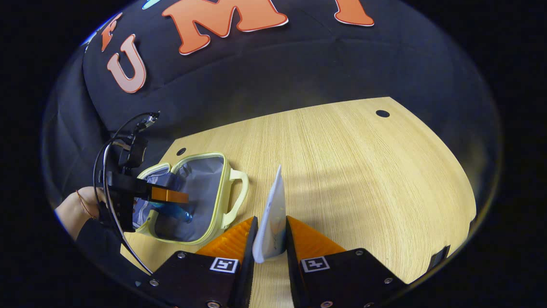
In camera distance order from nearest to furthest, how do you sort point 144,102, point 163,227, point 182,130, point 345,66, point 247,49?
point 163,227 → point 247,49 → point 345,66 → point 144,102 → point 182,130

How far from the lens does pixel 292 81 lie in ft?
1.637

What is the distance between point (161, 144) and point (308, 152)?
2.677 ft

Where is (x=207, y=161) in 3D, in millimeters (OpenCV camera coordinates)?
(-201, 26, 446)

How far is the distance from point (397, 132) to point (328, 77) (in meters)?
0.328

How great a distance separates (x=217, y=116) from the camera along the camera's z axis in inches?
24.56

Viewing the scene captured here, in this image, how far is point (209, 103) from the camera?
22.03 inches

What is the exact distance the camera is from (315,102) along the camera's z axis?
1.903 feet

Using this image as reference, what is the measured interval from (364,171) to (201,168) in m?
0.477

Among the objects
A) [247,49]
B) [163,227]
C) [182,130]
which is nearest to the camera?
[163,227]

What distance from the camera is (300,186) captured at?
358 millimetres

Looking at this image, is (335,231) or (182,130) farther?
(182,130)

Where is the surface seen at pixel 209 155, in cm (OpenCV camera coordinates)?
(-19.0, 0.7, 43.6)

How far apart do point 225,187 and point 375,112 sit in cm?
58.8

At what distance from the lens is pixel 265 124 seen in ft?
2.001

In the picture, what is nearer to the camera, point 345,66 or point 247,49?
point 247,49

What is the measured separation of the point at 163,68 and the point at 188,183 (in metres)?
0.493

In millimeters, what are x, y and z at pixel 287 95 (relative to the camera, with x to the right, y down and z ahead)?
(57, -254, 551)

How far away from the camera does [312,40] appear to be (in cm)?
35.9

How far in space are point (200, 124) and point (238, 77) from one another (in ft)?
1.033

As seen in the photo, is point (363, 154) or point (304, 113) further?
point (304, 113)

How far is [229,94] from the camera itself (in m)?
0.532

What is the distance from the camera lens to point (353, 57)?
1.300 feet
